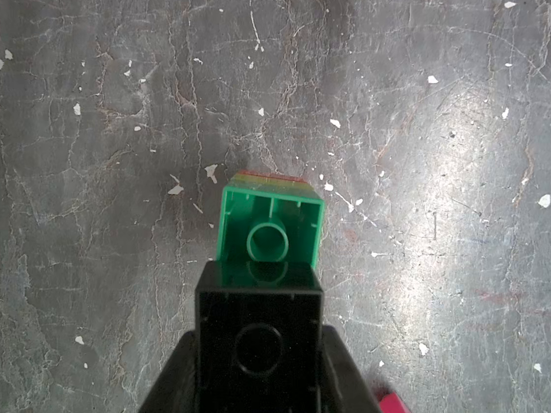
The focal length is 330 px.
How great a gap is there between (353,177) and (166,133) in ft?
0.382

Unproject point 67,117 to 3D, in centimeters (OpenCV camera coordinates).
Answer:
(-12.8, -5.1, 19.1)

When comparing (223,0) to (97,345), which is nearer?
(223,0)

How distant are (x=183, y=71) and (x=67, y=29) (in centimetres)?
7.4

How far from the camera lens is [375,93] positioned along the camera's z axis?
193 mm

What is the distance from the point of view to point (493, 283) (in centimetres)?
21.5

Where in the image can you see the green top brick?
(270, 236)

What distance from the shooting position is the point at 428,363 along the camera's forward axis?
224 millimetres

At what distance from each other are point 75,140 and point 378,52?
19.0 cm

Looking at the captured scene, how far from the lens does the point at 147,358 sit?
8.64 inches

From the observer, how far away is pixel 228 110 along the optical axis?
7.59 inches

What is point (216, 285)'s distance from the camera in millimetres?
79

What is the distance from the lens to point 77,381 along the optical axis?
0.221 meters

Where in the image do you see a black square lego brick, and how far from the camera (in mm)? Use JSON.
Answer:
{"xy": [260, 358], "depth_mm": 79}

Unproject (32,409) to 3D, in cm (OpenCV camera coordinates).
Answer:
(-16.0, 12.4, 22.4)

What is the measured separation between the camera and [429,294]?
216mm

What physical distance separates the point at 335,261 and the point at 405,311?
5.2 cm

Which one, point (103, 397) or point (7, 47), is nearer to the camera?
point (7, 47)

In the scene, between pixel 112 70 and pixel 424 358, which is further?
pixel 424 358
